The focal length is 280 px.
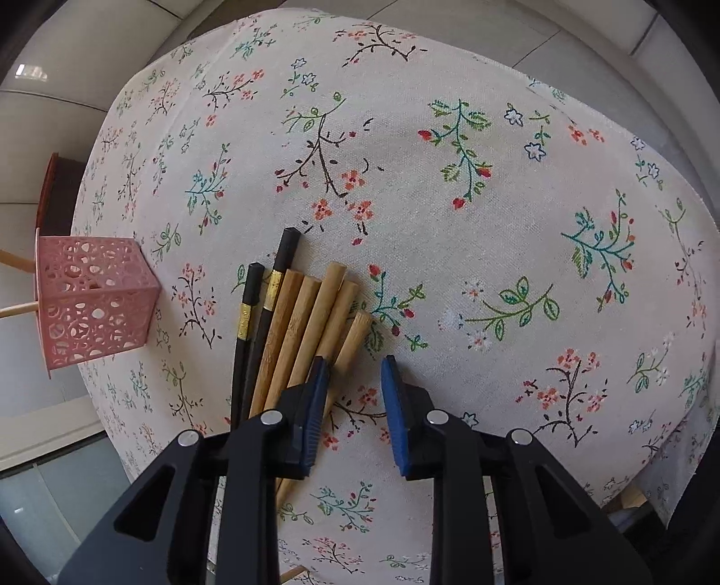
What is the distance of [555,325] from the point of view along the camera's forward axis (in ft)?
0.317

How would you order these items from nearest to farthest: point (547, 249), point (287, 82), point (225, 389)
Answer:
point (547, 249) → point (287, 82) → point (225, 389)

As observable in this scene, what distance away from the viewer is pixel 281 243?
127 mm

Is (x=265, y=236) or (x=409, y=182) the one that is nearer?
(x=409, y=182)

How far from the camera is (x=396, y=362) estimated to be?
0.397 ft

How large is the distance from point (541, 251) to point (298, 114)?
137 mm

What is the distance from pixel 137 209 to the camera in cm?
18.0

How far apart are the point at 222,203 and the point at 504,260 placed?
0.151 metres

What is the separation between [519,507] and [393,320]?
9.0 cm

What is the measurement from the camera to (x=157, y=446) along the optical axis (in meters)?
0.206

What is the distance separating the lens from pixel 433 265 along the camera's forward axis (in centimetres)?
11.2

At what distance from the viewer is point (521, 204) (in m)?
0.097

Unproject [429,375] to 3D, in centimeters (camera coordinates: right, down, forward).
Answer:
(3.3, 3.4, 11.7)

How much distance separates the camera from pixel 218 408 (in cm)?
16.1

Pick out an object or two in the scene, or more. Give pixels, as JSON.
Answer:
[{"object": "holder", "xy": [95, 306]}]

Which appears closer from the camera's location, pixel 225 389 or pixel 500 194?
pixel 500 194

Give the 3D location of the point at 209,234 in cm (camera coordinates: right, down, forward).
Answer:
(-8.9, -3.8, 14.9)

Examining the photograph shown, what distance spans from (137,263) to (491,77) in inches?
10.20
